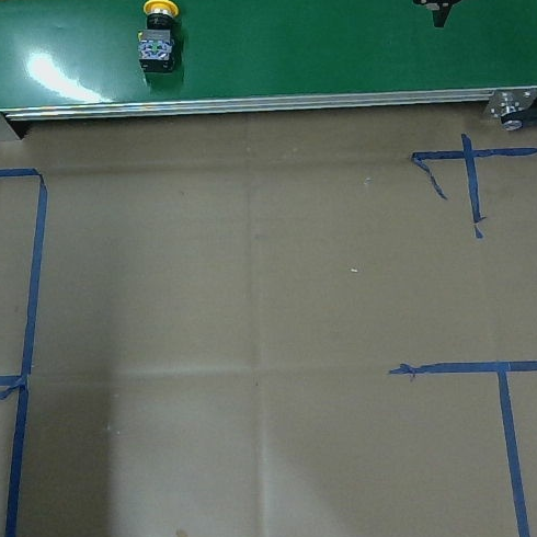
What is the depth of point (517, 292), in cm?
80.6
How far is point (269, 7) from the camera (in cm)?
89.4
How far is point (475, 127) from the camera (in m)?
0.891
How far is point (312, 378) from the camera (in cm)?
77.9
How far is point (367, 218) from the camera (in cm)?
84.7
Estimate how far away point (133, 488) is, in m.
0.747
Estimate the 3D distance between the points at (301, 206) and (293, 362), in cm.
17.5
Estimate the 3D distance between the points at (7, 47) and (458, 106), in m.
0.531
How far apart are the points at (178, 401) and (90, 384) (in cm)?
9.5
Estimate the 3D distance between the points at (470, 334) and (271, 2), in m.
0.431
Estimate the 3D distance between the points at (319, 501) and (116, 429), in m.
0.212
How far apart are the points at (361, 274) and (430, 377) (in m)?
0.126
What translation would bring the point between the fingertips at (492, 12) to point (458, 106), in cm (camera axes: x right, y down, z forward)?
4.4, 5.7, 25.0
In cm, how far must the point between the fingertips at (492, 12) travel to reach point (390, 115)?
26.8
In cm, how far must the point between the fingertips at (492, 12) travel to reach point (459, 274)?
30.0
